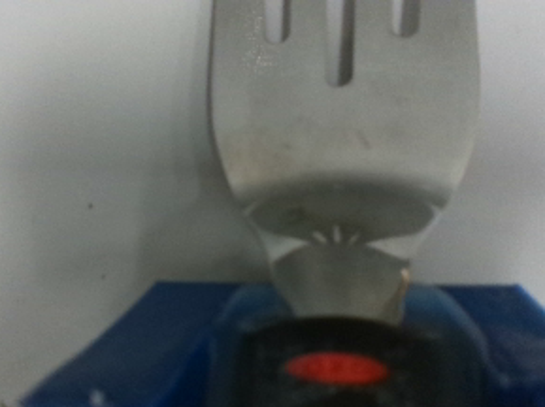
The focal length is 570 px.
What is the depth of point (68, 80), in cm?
10.4
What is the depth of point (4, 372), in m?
0.096
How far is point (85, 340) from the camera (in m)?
0.096
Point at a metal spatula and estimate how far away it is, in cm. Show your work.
Pixel: (344, 98)
Opposite edges: (223, 161), (466, 161)
Apparent span = 466 − 223 = 243 px
Actual span ≈ 3.7 cm
Distance = focal length × actual span / apparent span = 570 × 3.7 / 243 = 8.7 cm
